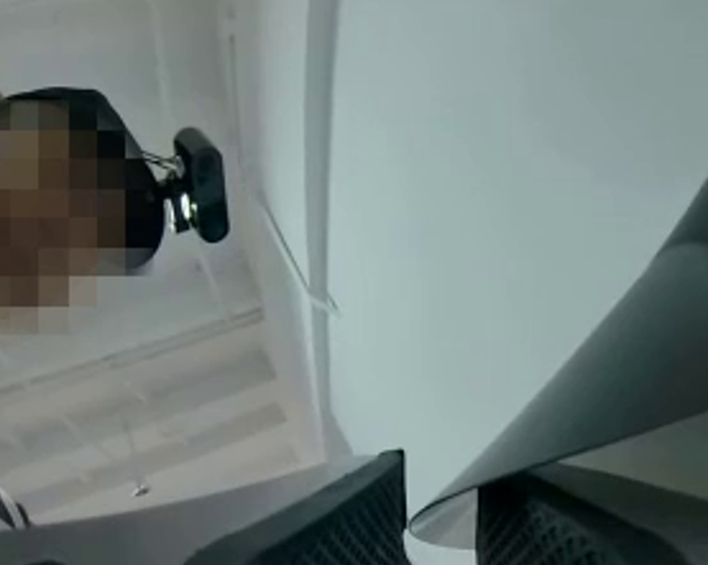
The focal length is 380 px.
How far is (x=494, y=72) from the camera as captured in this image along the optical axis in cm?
41.6

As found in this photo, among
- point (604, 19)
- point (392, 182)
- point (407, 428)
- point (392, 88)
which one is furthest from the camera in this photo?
point (407, 428)

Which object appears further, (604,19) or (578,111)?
(578,111)

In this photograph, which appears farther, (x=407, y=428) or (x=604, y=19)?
(x=407, y=428)

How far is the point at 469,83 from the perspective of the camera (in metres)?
0.464

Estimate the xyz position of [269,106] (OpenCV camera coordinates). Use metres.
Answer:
(-0.299, -0.582, 1.244)

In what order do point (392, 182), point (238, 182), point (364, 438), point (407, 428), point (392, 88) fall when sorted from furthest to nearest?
1. point (238, 182)
2. point (364, 438)
3. point (407, 428)
4. point (392, 182)
5. point (392, 88)

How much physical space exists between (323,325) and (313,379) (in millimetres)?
489

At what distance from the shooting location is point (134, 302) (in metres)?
2.590

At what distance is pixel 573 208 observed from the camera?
0.371m

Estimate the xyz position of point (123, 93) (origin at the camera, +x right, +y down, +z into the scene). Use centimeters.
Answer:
(-102.7, -78.8, 152.2)

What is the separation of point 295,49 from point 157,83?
1.024 meters

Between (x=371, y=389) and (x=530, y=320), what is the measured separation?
2.791 ft

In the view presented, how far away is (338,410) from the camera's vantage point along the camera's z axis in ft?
6.276

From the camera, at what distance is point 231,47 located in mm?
1511

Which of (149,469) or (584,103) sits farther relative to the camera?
(149,469)

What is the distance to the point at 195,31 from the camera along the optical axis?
146.4cm

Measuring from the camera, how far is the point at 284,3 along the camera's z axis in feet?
2.903

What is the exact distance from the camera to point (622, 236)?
323mm

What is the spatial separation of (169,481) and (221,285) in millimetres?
2858

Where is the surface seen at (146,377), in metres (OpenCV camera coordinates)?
(-1.710, 0.768, 3.098)

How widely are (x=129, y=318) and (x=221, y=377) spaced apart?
107.7 cm

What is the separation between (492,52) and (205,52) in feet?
5.168
